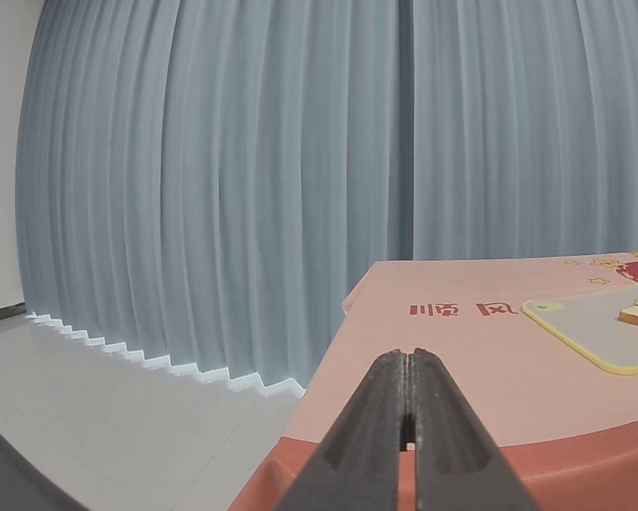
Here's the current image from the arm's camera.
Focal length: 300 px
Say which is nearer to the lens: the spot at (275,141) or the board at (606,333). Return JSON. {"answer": "board at (606,333)"}
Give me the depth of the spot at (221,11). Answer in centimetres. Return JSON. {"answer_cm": 108.8}
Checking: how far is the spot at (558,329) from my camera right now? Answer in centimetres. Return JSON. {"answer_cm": 27.0}
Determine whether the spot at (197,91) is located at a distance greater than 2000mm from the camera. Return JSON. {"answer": false}
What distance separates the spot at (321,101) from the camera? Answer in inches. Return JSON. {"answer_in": 41.1}
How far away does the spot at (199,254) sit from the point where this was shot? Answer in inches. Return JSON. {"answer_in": 51.6}
